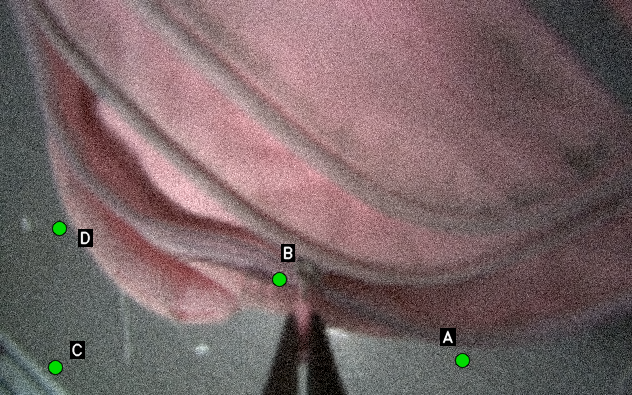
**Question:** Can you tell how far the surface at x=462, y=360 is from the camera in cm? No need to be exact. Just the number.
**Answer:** 13

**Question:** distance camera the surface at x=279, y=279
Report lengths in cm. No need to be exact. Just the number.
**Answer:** 11

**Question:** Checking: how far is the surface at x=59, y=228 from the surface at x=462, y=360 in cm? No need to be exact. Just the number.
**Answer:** 32

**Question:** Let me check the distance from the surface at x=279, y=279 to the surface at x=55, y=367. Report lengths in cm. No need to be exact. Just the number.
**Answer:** 25

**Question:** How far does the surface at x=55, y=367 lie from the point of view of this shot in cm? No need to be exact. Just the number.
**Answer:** 20

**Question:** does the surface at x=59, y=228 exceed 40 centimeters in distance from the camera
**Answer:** nope

